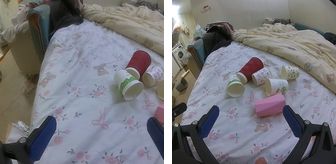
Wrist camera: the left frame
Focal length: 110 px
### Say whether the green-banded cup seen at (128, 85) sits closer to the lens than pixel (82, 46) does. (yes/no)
Yes

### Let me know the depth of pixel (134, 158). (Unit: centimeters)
Its depth is about 18.2cm.

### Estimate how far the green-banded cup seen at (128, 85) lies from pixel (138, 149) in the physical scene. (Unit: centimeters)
It comes to 17.5cm.

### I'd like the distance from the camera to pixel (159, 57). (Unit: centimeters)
Around 44.0cm.

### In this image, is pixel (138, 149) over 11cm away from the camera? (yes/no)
Yes

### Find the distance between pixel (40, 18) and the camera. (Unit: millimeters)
Its depth is about 411mm.

